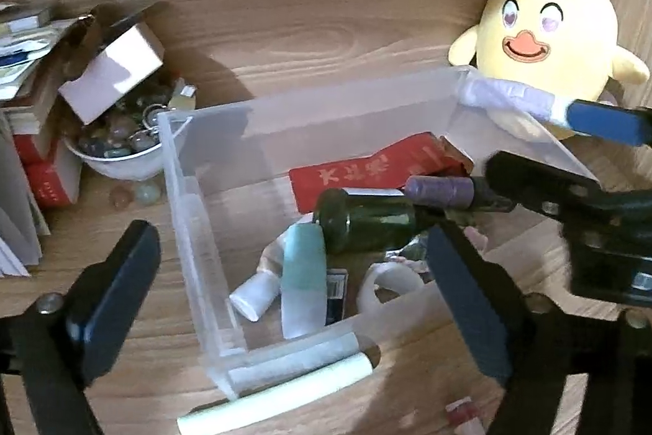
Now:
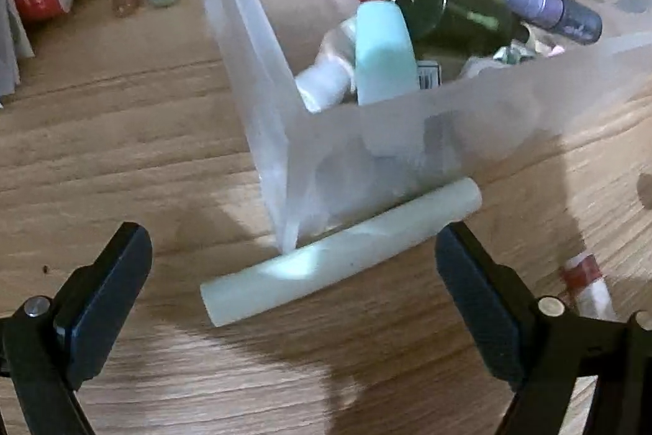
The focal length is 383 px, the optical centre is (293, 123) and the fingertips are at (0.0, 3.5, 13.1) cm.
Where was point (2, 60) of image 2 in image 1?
[27, 241]
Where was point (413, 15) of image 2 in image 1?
[329, 234]
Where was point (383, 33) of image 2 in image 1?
[303, 251]
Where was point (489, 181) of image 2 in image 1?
[385, 351]
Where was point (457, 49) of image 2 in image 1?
[369, 251]
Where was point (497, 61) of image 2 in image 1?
[402, 257]
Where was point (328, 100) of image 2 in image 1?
[260, 305]
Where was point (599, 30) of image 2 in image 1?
[512, 203]
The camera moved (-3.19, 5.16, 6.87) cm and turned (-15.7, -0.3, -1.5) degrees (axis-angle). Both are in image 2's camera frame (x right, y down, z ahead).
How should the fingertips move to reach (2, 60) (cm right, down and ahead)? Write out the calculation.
Match in image 1: (27, 241)
Lens distortion: too large to triangulate
Depth by eye ≈ 15.7 cm
Right of the camera ≈ -15.4 cm
Down from the camera ≈ -3.3 cm
Offset = (right, down, depth) - fingertips = (-15.4, -3.3, 15.7) - (0.0, 3.5, 13.1) = (-15.4, -6.8, 2.6) cm
Between the fingers? no
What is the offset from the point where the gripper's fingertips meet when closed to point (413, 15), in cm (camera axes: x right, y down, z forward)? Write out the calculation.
Match in image 1: (329, 234)
Lens distortion: too large to triangulate
Depth by eye ≈ 15.5 cm
Right of the camera ≈ 5.2 cm
Down from the camera ≈ -4.6 cm
Offset = (right, down, depth) - fingertips = (5.2, -4.6, 15.5) - (0.0, 3.5, 13.1) = (5.2, -8.1, 2.4) cm
Between the fingers? no
